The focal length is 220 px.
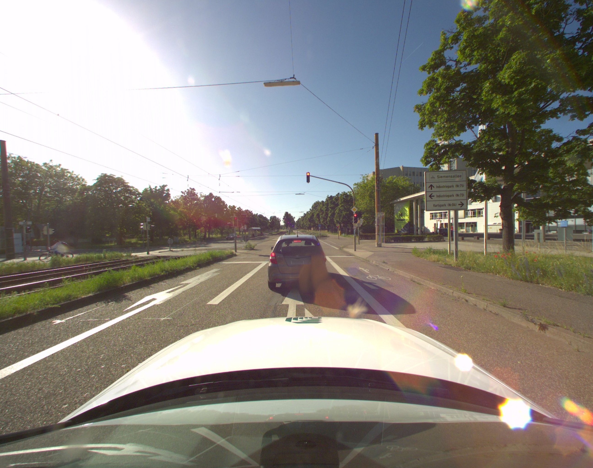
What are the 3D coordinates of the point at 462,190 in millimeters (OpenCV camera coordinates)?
(7282, -1869, 10020)

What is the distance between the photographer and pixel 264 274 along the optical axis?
848cm

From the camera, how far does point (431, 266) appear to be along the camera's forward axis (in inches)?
368

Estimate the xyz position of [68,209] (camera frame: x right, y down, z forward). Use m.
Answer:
(-42.65, -4.15, 40.83)

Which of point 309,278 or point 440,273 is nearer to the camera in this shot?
point 309,278

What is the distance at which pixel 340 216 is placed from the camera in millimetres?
52033

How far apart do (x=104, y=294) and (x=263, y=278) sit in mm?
4162

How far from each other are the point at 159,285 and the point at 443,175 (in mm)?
12066

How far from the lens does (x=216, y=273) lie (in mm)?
8766

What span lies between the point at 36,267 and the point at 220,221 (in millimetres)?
59722

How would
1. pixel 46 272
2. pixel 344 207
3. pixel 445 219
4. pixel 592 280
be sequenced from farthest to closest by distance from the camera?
1. pixel 445 219
2. pixel 344 207
3. pixel 46 272
4. pixel 592 280

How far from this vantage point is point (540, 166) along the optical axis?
9312mm

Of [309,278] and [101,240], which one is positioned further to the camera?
[101,240]

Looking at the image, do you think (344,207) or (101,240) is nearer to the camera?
(101,240)

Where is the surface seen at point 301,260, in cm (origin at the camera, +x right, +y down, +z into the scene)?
(3, 72, 585)

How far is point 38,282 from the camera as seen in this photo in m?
7.42

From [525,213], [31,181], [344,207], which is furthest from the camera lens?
[344,207]

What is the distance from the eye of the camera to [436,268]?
28.7 ft

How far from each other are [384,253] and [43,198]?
63.2m

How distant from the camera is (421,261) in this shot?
10.8 m

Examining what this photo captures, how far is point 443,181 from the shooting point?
10.1m

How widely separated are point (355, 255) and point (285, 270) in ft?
35.1

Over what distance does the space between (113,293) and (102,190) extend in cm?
4378
